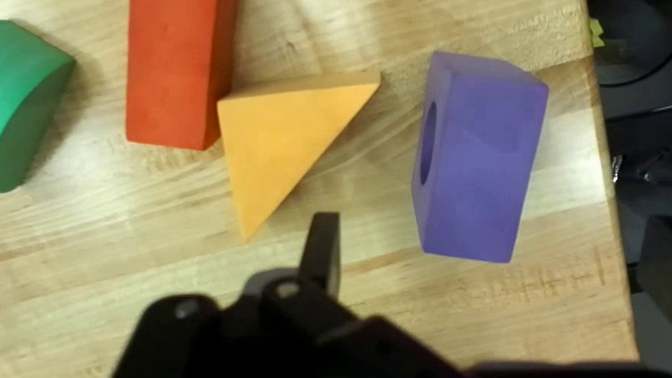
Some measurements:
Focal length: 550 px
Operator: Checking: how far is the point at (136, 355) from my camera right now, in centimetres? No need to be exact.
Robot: approx. 10 centimetres
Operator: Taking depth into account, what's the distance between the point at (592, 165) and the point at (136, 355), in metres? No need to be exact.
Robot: approx. 0.26 metres
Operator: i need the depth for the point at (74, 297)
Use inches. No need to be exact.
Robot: approx. 13 inches
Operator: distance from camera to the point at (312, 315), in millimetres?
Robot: approx. 107 millimetres
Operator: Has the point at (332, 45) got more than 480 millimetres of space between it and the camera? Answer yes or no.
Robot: no
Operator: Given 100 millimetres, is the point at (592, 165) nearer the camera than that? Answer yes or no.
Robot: no
